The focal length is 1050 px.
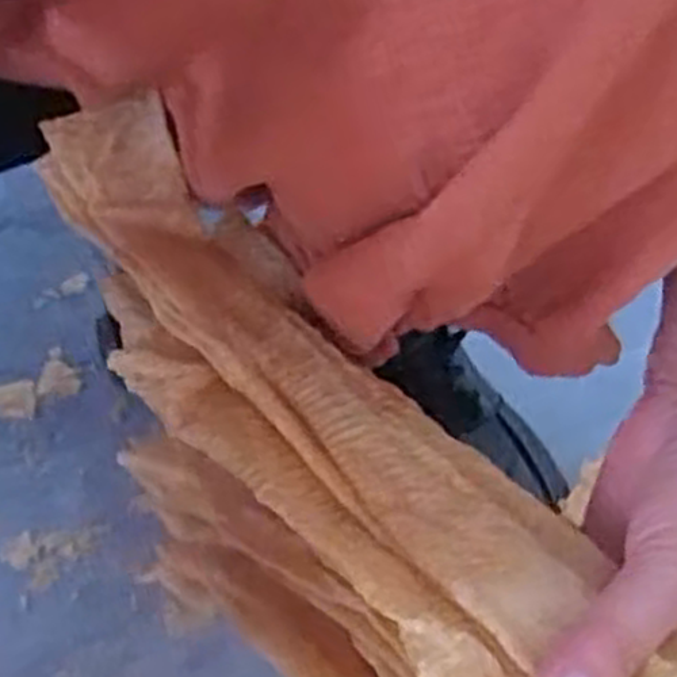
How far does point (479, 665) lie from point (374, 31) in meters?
0.17

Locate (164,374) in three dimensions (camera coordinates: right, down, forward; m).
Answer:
(-0.060, 0.013, 0.375)

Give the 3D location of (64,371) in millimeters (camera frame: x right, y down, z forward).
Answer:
(-157, 21, 631)

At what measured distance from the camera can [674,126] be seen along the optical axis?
0.719 feet

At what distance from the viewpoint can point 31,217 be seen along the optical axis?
697mm

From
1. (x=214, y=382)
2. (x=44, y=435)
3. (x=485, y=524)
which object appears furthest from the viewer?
(x=44, y=435)

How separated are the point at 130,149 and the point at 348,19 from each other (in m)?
0.19

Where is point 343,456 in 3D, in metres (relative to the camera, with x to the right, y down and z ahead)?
(0.002, 0.039, 0.342)

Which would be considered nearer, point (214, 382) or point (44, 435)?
point (214, 382)

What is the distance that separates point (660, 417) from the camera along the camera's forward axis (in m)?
0.32

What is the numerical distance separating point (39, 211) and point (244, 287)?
350 millimetres

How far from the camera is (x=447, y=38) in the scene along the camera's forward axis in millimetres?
209

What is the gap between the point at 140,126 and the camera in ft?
1.29

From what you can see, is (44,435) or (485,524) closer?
(485,524)

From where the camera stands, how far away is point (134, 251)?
1.266ft

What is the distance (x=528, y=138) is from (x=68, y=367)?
0.46m

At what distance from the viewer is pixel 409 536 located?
12.50 inches

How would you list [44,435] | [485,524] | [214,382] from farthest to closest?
[44,435], [214,382], [485,524]

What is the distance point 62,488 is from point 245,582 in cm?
23.0

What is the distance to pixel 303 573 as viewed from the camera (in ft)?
1.17

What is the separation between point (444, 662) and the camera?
27.9cm
